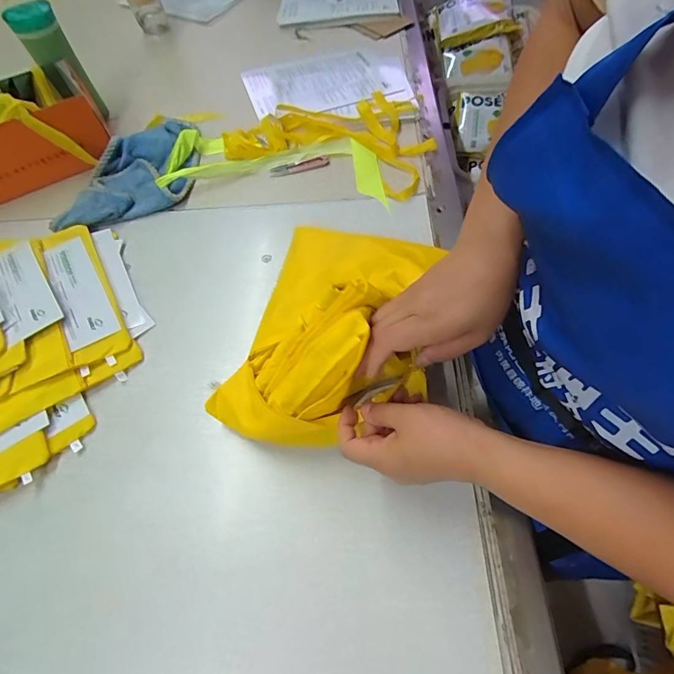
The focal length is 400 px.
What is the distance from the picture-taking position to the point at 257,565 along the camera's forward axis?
390 millimetres

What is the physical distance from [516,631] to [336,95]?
88.4 centimetres

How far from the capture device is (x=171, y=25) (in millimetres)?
1054

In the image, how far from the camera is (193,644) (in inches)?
14.26

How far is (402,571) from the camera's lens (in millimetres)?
377

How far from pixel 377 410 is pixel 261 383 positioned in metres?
0.125

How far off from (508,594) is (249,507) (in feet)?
0.849

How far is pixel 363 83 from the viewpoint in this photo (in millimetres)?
816

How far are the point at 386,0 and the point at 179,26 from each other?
1.831ft

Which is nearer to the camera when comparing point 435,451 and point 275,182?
point 435,451

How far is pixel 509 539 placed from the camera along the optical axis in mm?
380

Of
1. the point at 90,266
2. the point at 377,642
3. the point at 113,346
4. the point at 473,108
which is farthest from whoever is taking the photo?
the point at 473,108

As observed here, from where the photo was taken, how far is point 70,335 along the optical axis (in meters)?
0.516

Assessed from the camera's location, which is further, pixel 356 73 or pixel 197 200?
pixel 356 73

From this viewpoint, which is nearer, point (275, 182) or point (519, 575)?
point (519, 575)

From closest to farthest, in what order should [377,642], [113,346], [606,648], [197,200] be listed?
[377,642]
[113,346]
[197,200]
[606,648]

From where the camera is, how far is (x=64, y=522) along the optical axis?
418 mm

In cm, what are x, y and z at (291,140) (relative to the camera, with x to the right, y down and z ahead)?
(-8.1, -35.3, 71.3)

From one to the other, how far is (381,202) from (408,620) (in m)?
0.552

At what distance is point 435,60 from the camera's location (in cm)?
180.5

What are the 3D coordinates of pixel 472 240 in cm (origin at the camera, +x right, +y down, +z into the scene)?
(11.0, -7.8, 32.2)

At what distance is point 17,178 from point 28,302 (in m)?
0.301

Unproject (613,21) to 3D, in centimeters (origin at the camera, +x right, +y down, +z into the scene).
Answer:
(12.7, -14.5, 18.2)
